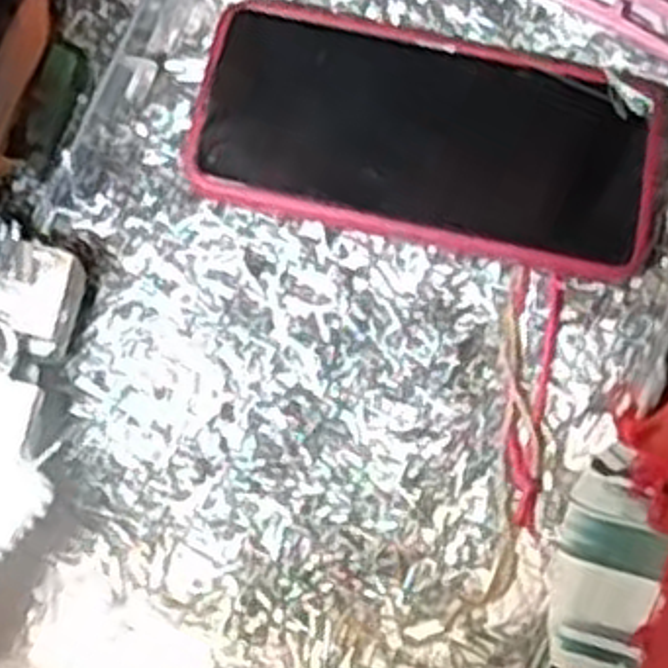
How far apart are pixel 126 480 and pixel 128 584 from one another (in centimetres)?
3.4

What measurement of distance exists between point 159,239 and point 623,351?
0.542 ft

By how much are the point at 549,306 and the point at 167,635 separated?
172 millimetres

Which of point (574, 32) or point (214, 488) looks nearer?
point (214, 488)

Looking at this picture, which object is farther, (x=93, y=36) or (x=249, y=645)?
(x=93, y=36)

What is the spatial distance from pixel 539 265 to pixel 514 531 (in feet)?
0.299

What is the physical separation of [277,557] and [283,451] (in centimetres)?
3.5

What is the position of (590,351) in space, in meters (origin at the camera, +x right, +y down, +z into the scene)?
(0.090, 0.006, 0.447)

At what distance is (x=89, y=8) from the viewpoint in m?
0.482

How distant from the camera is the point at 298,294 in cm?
43.8

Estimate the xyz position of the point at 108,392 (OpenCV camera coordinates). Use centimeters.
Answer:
(-7.5, 1.9, 42.5)

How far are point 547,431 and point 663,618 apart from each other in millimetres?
103

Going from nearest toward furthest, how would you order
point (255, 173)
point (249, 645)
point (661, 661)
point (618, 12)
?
point (661, 661) → point (249, 645) → point (618, 12) → point (255, 173)

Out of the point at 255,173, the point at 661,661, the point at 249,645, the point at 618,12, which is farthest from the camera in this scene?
the point at 255,173

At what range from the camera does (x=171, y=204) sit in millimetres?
440

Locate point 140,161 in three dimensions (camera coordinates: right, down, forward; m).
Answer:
(-0.067, -0.060, 0.446)

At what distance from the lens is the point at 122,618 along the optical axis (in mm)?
421

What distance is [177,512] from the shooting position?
0.426 metres

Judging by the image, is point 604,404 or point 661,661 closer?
point 661,661

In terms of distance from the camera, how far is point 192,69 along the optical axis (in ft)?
1.539

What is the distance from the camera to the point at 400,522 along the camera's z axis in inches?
16.91

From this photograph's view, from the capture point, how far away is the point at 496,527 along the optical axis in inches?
16.94

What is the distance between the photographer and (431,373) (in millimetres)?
441
